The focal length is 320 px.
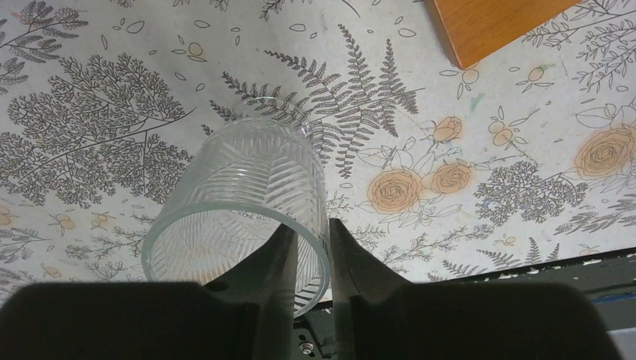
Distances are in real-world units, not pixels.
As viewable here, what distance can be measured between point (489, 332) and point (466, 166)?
215mm

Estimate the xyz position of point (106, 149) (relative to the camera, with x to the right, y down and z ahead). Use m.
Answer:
(-0.143, -0.023, 0.214)

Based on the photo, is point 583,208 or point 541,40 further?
point 583,208

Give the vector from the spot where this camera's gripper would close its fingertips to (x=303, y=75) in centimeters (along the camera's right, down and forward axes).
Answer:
(-0.7, -8.2, 3.9)

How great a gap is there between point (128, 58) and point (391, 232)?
215 millimetres

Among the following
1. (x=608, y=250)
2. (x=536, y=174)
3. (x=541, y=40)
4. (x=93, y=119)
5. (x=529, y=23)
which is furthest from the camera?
(x=608, y=250)

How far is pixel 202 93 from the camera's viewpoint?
19.3cm

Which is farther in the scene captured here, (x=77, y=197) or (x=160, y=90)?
(x=77, y=197)

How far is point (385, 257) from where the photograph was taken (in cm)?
27.6

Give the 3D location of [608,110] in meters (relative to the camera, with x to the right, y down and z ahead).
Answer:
(0.184, -0.046, 0.203)

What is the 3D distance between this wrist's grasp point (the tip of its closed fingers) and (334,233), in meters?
0.029

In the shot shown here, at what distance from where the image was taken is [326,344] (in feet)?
1.150

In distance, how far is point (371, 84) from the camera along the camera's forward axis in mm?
192

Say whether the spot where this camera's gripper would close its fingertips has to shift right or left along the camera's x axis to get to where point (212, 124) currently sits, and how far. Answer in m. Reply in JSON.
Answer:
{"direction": "left", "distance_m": 0.066}

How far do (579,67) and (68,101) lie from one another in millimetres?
307

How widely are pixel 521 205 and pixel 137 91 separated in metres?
0.280

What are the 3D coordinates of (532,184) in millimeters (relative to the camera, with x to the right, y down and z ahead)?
(156, 1, 235)

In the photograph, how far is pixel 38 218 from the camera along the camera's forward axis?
0.247 metres

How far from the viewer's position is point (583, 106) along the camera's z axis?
0.661 feet

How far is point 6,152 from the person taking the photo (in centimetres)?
21.4

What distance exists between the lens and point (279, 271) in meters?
0.094

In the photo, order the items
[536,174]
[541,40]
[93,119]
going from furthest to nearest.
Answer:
1. [536,174]
2. [93,119]
3. [541,40]

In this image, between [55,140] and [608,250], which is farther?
[608,250]

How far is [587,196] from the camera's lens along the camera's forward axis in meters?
0.242

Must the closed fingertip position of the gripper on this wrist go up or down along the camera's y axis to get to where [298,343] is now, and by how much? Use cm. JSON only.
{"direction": "down", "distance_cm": 15.0}

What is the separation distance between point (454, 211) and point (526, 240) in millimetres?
76

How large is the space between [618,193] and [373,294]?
0.278 m
